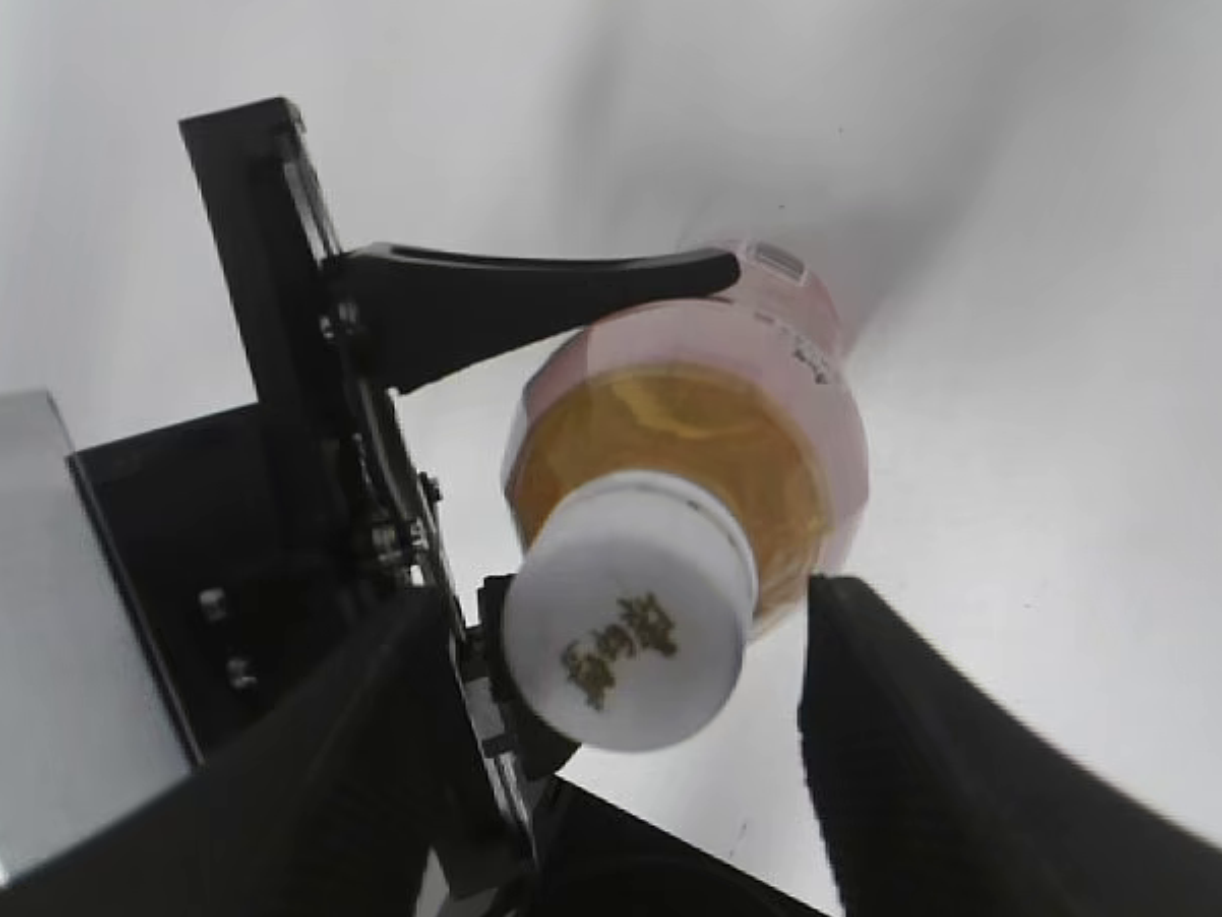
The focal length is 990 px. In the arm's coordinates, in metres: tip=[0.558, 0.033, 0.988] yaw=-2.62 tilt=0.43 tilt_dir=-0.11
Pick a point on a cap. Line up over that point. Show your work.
Cap: at (631, 627)
Going straight down, the gripper lands at: (646, 633)
Gap right in the picture: about -0.002 m
Gap up in the picture: about 0.001 m
Picture right, in the arm's axes = (cos(yaw), sin(yaw)) = (cos(-2.62), sin(-2.62)) = (-0.867, -0.498)
Picture up, in the arm's axes = (-sin(yaw), cos(yaw)) = (0.498, -0.867)
Move = gap right * picture right + gap up * picture up = -0.002 * (-0.867, -0.498) + 0.001 * (0.498, -0.867) = (0.002, 0.000) m
Target = tip + move = (0.558, 0.033) + (0.002, 0.000) = (0.560, 0.033) m
Distance to move = sqrt(0.002^2 + 0.000^2) = 0.002 m
Lined up to begin with (within 0.02 m)? 0.002 < 0.02, so yes
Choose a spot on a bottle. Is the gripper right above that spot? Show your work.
Bottle: at (796, 401)
Going straight down, the gripper lands at: (646, 633)
Gap right in the picture: about 0.009 m
Gap up in the picture: about 0.024 m
Picture right, in the arm's axes = (cos(yaw), sin(yaw)) = (cos(-2.62), sin(-2.62)) = (-0.867, -0.498)
Picture up, in the arm's axes = (-sin(yaw), cos(yaw)) = (0.498, -0.867)
Move = gap right * picture right + gap up * picture up = 0.009 * (-0.867, -0.498) + 0.024 * (0.498, -0.867) = (0.004, -0.025) m
Target = tip + move = (0.558, 0.033) + (0.004, -0.025) = (0.562, 0.008) m
Distance to move = sqrt(0.004^2 + (-0.025)^2) = 0.025 m
Lined up (within 0.02 m)? 0.025 >= 0.02, so no
